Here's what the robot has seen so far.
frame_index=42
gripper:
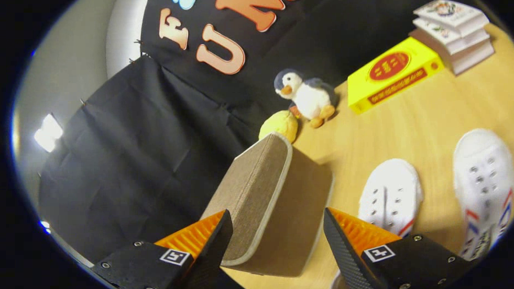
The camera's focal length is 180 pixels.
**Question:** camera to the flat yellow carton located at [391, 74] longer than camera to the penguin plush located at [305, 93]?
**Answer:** No.

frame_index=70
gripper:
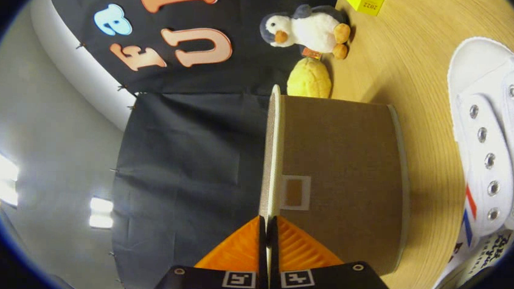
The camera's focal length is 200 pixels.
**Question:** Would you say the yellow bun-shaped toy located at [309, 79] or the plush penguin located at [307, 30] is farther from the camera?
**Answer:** The yellow bun-shaped toy.

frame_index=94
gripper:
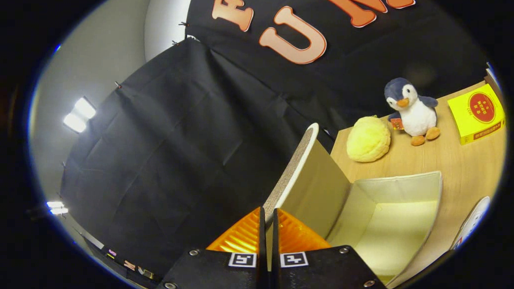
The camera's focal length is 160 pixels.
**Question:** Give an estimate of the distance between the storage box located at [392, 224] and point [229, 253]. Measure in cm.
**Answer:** About 40.4 centimeters.

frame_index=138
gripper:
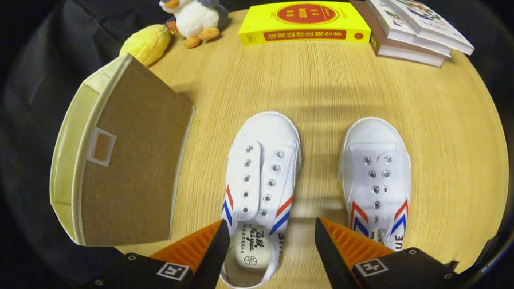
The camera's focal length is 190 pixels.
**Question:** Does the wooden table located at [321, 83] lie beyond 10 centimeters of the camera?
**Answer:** Yes.

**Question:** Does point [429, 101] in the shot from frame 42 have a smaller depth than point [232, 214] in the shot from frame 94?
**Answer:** Yes.

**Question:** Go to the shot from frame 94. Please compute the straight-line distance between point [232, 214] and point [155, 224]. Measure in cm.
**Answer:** About 47.1 centimeters.

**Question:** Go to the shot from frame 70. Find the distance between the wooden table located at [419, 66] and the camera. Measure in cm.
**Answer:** About 15.8 centimeters.

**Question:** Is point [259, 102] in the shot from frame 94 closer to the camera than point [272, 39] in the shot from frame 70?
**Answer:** No.

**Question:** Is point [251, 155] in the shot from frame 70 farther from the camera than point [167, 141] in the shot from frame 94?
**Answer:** Yes.

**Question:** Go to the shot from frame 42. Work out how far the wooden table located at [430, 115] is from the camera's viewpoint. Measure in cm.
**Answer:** About 19.1 centimeters.

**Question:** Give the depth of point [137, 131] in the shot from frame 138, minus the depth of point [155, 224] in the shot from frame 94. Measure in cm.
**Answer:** -49.2 centimeters.

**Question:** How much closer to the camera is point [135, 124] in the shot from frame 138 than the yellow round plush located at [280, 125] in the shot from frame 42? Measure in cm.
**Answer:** 39.7 centimeters.

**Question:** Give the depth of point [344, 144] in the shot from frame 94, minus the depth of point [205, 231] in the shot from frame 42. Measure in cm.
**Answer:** 57.1 centimeters.

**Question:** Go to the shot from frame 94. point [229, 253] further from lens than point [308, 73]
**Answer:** No.

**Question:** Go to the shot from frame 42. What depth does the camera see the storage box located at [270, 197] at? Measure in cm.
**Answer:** About 25.1 centimeters.

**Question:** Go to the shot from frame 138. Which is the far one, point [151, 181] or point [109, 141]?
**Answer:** Point [151, 181].

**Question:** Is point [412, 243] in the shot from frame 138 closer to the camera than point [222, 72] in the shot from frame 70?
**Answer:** Yes.

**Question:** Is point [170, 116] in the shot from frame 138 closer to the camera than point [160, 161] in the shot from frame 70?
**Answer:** Yes.

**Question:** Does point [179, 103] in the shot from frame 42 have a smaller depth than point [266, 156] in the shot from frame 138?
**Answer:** No.

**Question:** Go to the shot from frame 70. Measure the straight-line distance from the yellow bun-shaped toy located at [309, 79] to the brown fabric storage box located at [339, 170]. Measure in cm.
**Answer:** About 36.4 centimeters.

